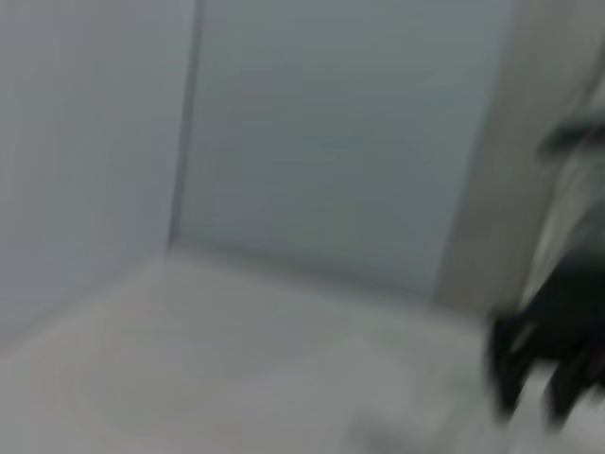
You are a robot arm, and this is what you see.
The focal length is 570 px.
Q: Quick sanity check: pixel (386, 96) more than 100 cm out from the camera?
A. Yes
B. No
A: B
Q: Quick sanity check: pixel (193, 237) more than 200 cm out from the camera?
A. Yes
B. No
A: B
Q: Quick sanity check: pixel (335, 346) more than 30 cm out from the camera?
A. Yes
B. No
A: A
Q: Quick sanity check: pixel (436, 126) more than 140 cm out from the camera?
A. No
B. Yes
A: A
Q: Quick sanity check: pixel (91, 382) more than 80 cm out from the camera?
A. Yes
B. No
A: B
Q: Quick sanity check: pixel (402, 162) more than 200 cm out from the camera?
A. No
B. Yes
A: A
